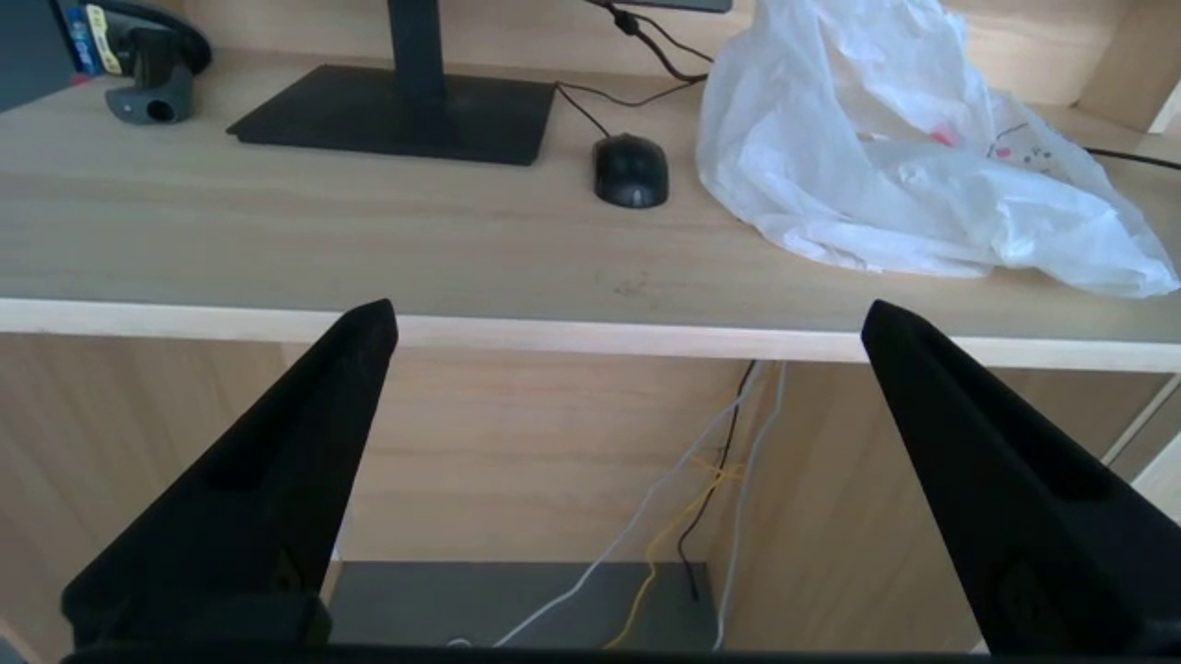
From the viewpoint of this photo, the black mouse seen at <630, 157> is 0.403 meters away.
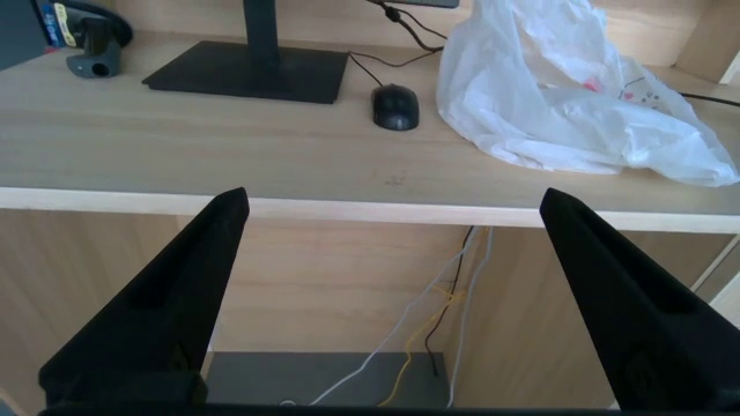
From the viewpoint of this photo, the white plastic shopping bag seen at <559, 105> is 0.330 meters away.
